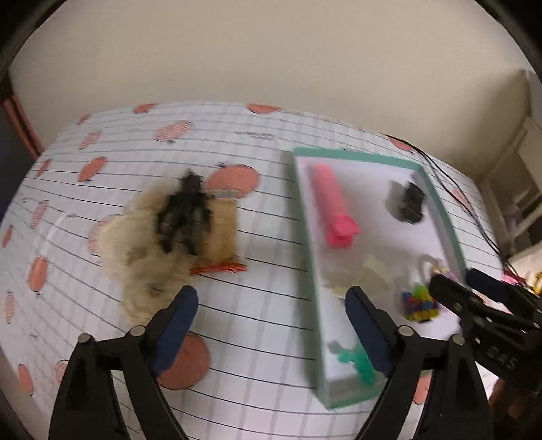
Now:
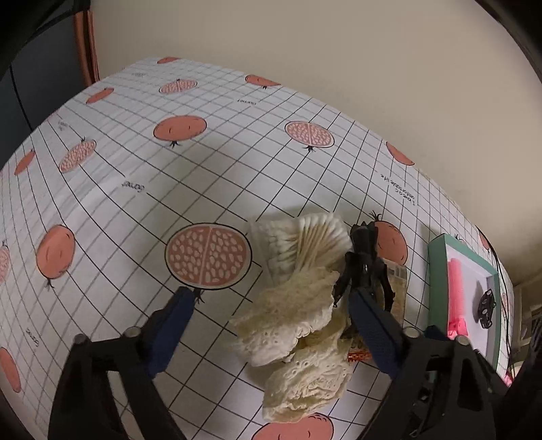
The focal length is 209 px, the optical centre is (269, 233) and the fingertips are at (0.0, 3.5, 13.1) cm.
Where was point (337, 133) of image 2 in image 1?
[197, 119]
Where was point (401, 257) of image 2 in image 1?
[250, 185]
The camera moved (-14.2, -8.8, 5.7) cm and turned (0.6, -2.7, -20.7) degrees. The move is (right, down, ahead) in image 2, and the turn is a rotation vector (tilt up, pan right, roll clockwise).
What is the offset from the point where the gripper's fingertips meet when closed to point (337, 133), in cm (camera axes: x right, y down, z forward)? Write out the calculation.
Same point in image 1: (197, 119)
Lens distortion: too large to triangulate
Depth ≈ 28.3 cm
Right of the camera ≈ 10.4 cm
Down from the camera ≈ -15.3 cm
From the fingertips = (right, down, depth) - fingertips = (10.4, -15.3, 28.3) - (0.0, 3.5, 13.1) = (10.4, -18.8, 15.2) cm
Is that point where the fingertips would close? no
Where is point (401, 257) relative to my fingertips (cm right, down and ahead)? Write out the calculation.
Same point in image 1: (250, 185)
Lens distortion: too large to triangulate
Depth ≈ 20.5 cm
Right of the camera ≈ 15.2 cm
Down from the camera ≈ 2.8 cm
From the fingertips = (right, down, depth) - fingertips = (15.2, 2.8, 20.5) - (0.0, 3.5, 13.1) = (15.2, -0.7, 7.4) cm
Is that point where the fingertips would close? no
